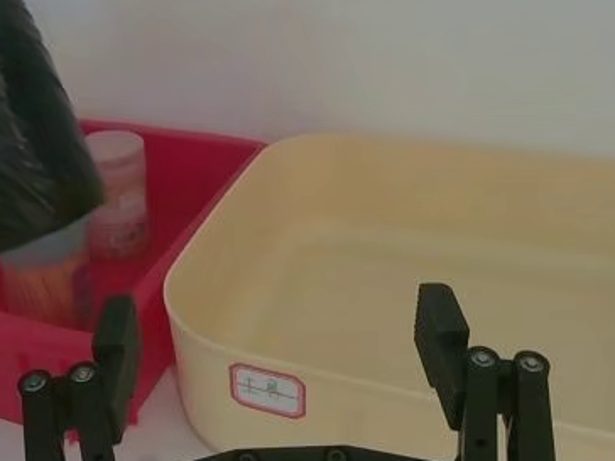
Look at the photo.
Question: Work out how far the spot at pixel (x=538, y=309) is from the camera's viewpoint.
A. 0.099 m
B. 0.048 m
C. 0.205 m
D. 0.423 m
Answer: D.

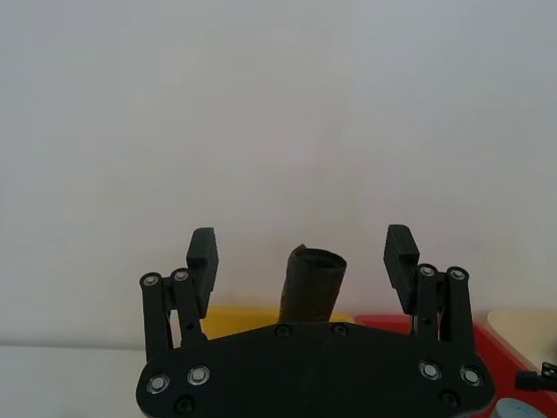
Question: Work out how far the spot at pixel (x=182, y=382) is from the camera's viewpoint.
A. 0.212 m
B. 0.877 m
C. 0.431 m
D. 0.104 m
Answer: D.

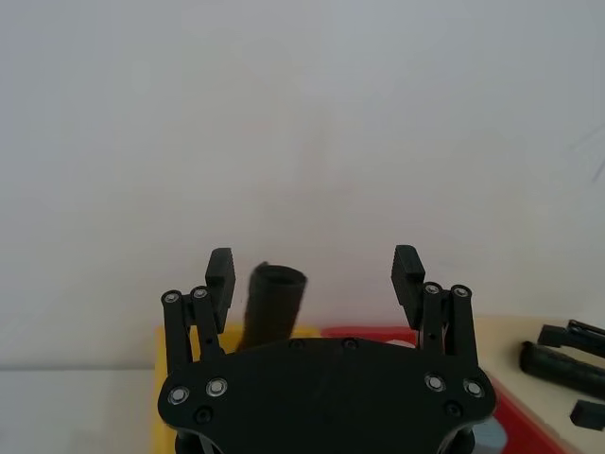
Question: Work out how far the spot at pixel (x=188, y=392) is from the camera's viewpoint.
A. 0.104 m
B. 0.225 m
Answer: A.

